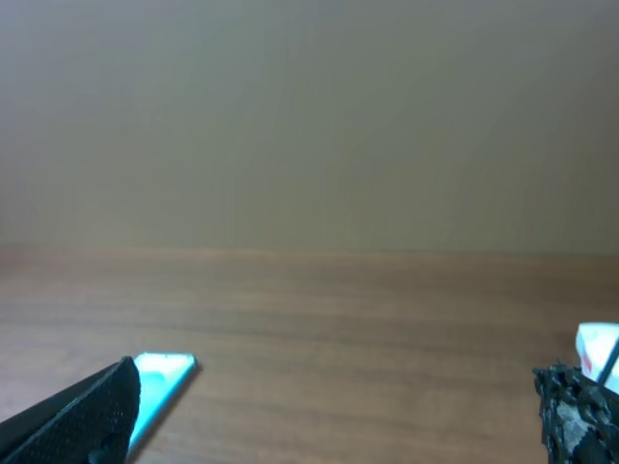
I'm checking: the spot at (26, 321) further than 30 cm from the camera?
Yes
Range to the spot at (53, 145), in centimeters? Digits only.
74.8
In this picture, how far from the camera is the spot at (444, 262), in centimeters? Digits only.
58.5
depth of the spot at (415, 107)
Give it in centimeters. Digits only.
55.3
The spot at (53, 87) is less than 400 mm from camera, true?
No
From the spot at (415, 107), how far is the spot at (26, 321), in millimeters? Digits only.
581
